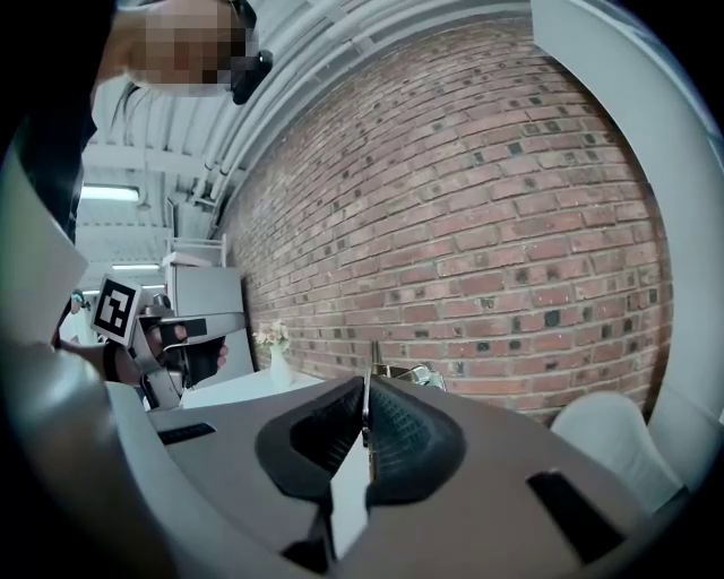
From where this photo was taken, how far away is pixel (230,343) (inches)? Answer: 44.1 inches
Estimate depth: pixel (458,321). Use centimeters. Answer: 44.9 centimeters
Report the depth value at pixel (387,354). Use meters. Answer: 0.583 meters
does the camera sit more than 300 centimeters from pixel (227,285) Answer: No
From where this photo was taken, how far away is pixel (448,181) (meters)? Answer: 0.443 meters
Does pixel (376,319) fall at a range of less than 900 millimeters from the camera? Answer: Yes
